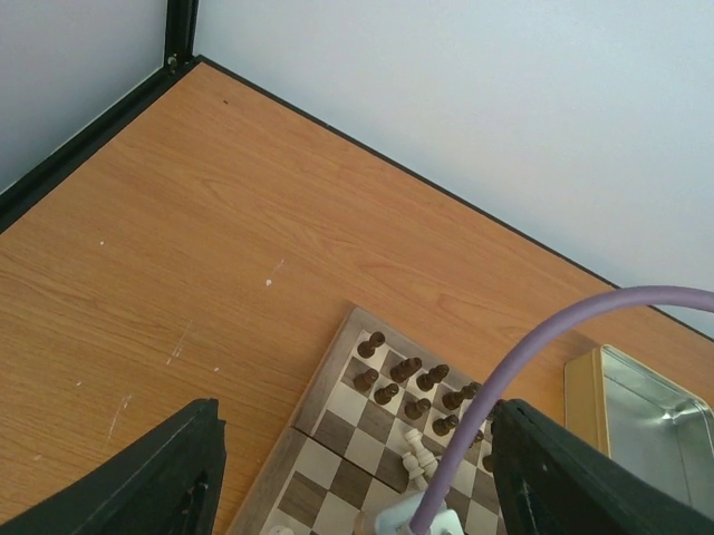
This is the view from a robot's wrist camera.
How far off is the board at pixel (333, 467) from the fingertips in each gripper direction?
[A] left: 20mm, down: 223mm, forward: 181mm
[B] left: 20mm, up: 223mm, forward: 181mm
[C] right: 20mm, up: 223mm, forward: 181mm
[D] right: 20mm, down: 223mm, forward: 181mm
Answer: [A] left: 20mm, down: 223mm, forward: 181mm
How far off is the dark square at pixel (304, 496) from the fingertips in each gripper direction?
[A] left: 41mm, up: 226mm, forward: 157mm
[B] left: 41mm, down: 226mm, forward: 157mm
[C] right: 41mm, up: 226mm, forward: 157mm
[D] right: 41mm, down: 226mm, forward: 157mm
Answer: [B] left: 41mm, down: 226mm, forward: 157mm
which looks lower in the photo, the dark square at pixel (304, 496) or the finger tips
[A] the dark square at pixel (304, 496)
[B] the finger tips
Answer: [A] the dark square at pixel (304, 496)
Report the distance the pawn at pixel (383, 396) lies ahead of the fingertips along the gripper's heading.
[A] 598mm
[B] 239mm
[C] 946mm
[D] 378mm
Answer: [B] 239mm
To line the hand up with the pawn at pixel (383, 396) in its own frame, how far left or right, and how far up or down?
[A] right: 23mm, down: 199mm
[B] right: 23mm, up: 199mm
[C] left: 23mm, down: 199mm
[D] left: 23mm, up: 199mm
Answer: [A] right: 23mm, down: 199mm
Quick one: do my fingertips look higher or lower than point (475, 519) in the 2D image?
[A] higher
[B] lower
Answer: [A] higher
